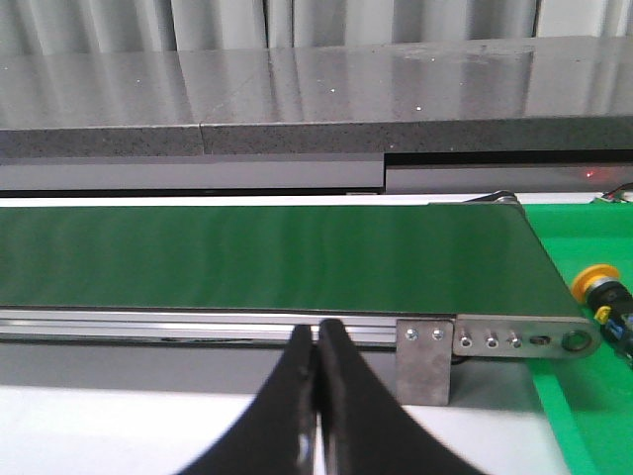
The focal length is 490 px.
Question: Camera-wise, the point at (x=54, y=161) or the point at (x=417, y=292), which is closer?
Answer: The point at (x=417, y=292)

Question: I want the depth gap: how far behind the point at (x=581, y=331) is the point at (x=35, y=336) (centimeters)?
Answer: Roughly 5.4 centimeters

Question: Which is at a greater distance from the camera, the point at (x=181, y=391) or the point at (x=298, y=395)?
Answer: The point at (x=181, y=391)

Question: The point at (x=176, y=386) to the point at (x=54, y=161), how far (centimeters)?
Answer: Roughly 41.9 centimeters

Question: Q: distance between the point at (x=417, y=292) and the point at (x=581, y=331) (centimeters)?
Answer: Roughly 9.3 centimeters

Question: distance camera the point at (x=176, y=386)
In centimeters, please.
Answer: Roughly 34.8 centimeters

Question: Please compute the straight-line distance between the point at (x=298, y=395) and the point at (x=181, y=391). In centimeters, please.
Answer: Roughly 29.0 centimeters

